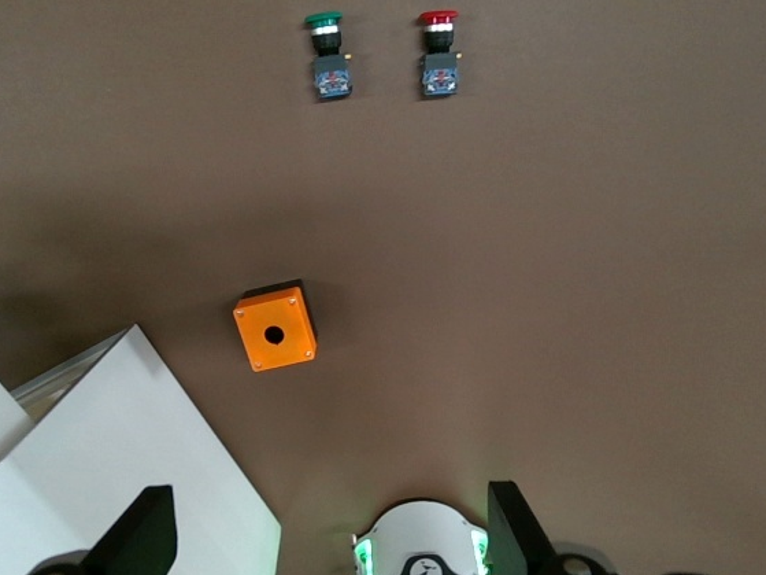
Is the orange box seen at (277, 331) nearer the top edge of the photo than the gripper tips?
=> yes
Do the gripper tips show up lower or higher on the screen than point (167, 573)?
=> higher
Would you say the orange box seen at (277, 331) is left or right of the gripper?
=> left
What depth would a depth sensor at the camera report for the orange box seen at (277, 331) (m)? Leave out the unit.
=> 0.598
